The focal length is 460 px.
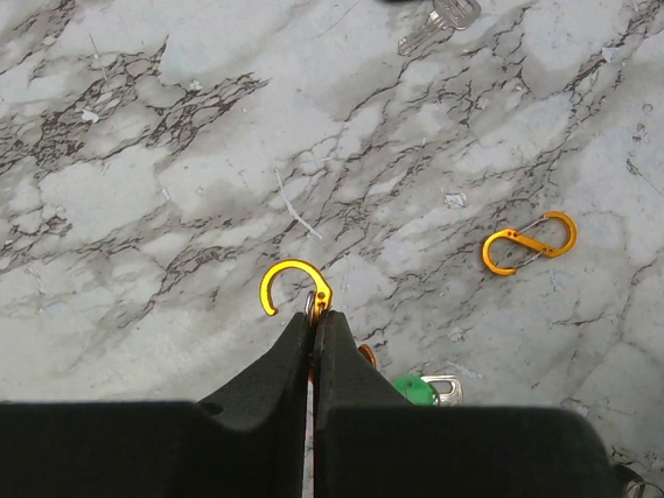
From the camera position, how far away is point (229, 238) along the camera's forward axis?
0.751ft

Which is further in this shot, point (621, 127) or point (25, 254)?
point (621, 127)

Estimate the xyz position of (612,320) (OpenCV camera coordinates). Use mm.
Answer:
(143, 36, 229)

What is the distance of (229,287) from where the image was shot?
22.5 cm

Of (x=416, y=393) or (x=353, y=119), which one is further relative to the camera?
(x=353, y=119)

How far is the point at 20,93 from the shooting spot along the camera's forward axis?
23.7 cm

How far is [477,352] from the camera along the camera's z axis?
22.4cm

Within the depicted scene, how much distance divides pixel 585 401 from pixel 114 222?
9.88 inches

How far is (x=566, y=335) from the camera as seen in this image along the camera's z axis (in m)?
0.227

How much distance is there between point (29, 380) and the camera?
215 millimetres

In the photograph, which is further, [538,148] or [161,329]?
[538,148]

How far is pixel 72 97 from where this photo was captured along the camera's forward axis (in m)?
0.238

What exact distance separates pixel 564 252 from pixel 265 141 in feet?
0.532

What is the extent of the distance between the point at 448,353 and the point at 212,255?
4.97 inches

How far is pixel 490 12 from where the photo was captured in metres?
0.254

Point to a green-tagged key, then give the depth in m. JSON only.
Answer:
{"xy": [419, 390], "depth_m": 0.215}

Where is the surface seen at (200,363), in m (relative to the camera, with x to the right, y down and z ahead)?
(-0.063, 0.055, 0.219)

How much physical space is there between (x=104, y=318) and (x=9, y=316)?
0.148 ft

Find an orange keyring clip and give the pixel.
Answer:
(292, 285)
